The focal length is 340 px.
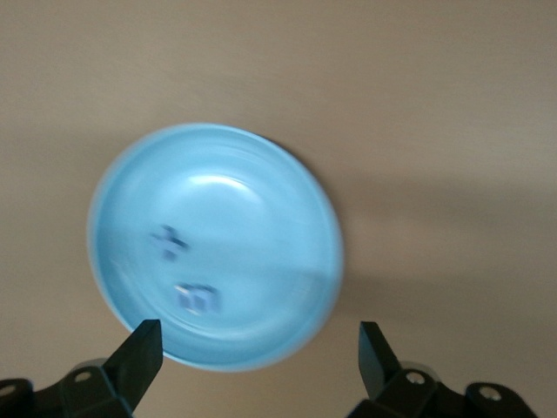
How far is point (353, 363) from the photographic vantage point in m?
0.294

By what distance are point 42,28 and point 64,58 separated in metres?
0.028

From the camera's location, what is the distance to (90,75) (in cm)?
27.2

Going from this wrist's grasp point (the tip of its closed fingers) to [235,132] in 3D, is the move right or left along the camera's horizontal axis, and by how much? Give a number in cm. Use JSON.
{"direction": "left", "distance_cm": 2.2}

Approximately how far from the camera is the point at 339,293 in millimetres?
282

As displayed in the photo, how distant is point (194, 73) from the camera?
10.34 inches

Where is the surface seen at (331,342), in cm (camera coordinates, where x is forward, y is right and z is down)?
(29.2, 4.3, 11.3)

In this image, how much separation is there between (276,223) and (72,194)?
18.2 centimetres

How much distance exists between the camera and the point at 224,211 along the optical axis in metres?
0.275

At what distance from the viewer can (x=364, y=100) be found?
0.827 ft

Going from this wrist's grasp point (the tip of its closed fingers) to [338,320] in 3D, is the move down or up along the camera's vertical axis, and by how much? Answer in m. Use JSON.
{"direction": "down", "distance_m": 0.030}

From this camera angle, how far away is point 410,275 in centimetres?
27.3

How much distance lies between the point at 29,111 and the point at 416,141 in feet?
1.047

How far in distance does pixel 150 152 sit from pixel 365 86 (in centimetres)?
17.0

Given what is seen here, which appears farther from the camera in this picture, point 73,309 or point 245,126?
point 73,309

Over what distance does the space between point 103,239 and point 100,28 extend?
16.8 centimetres

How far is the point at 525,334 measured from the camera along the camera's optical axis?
0.272 m

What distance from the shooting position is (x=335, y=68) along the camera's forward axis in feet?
0.820

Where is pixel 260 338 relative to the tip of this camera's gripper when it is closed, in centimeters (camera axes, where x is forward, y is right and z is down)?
(12.0, -0.7, 4.4)

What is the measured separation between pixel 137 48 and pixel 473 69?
0.253 m

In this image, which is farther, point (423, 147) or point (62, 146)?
point (62, 146)

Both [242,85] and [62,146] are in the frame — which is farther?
[62,146]

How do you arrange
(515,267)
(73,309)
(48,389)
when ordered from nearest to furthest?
(48,389) → (515,267) → (73,309)

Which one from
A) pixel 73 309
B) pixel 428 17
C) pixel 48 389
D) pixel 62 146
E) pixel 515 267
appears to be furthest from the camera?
pixel 73 309

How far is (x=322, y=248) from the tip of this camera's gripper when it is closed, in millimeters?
112

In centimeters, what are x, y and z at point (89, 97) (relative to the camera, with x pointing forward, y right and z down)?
(27.6, -15.8, -9.5)

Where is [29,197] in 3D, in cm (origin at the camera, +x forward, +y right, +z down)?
(29.9, -22.6, -1.4)
